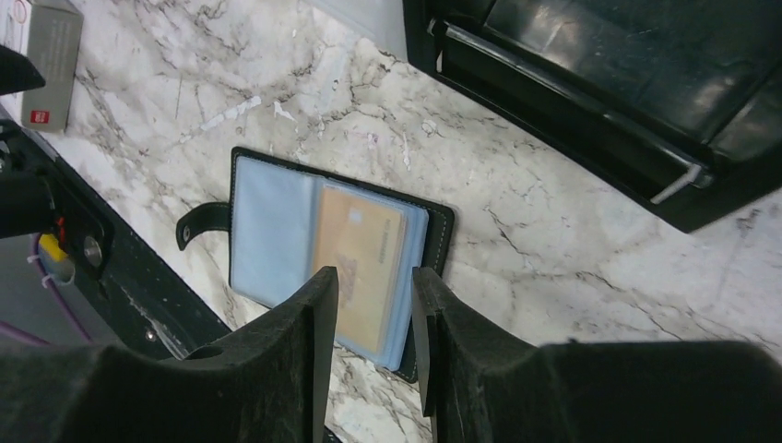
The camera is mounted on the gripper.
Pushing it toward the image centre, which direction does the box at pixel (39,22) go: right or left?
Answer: Right
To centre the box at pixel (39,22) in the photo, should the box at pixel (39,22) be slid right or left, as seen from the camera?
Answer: Right
